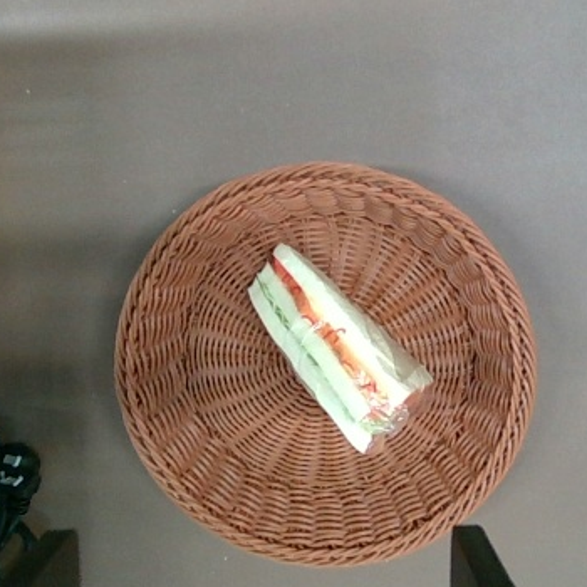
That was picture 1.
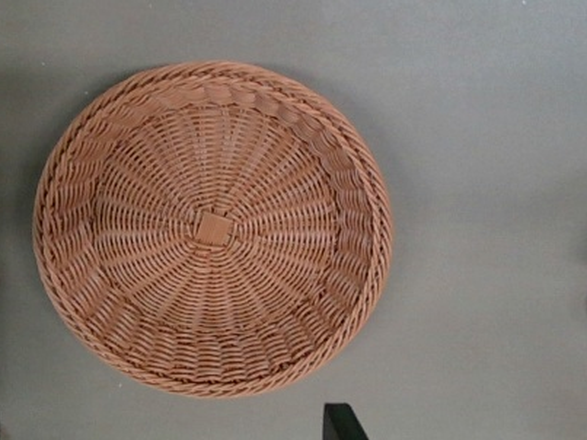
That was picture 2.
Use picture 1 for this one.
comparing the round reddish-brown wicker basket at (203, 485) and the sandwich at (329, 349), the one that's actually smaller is the sandwich.
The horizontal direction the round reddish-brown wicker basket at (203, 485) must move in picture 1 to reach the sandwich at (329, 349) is right.
